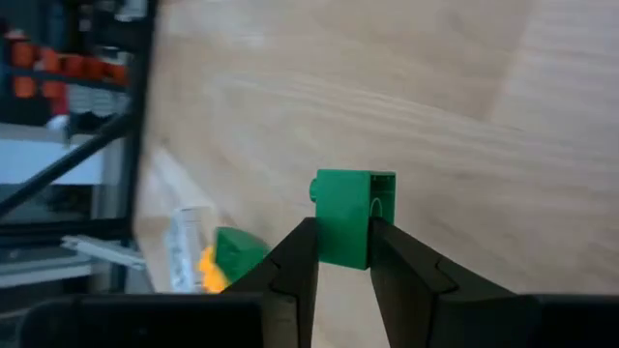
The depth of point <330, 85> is 19 cm.
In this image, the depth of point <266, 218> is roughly 24 cm.
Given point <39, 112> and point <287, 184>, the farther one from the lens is point <39, 112>.
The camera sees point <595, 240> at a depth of 9 cm.
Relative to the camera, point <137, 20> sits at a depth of 50 cm.
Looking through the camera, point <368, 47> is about 16 cm away.
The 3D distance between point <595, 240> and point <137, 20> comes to 61 cm.
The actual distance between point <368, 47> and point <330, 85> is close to 3 cm.
